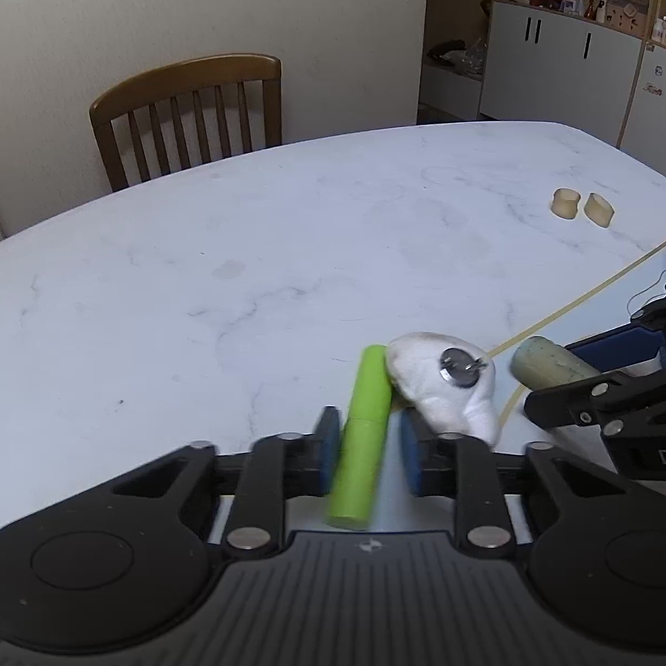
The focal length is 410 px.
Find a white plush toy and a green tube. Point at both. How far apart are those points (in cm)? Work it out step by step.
White plush toy: pixel (448, 405), depth ≈ 14.0 cm
Green tube: pixel (357, 476), depth ≈ 13.1 cm
Gap in the image plane ≈ 3.9 cm
Depth gap = 14.0 − 13.1 = 0.9 cm
Straight-line distance = √(gap in the image plane² + depth gap²) = √(3.9² + 0.9²) = 4.0 cm
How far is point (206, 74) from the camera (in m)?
0.75
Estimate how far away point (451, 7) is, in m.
2.29
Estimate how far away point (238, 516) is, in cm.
6.5
